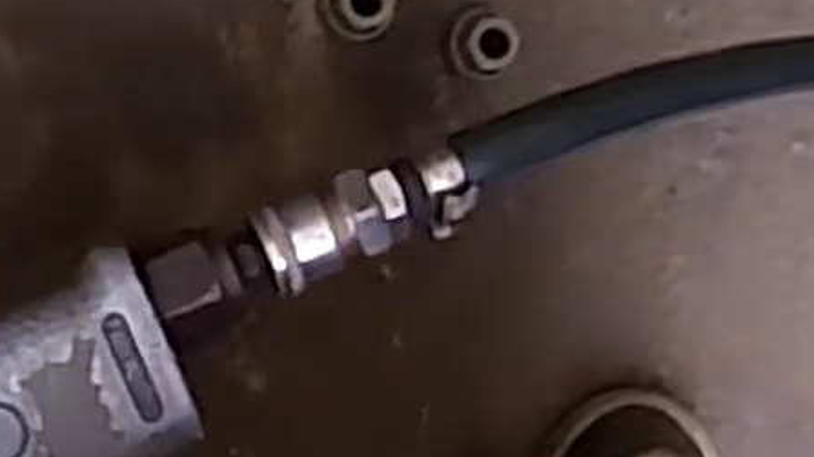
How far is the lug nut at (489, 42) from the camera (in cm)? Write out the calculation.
Opposite edges: (448, 42), (521, 42)
True span ~ 3.1 cm
Span in pixels = 521 - 448 = 73 px
Focal length ~ 1390 px
Distance from the camera = focal length * true span / span in pixels = 1390 * 3.1 / 73 = 59.0 cm
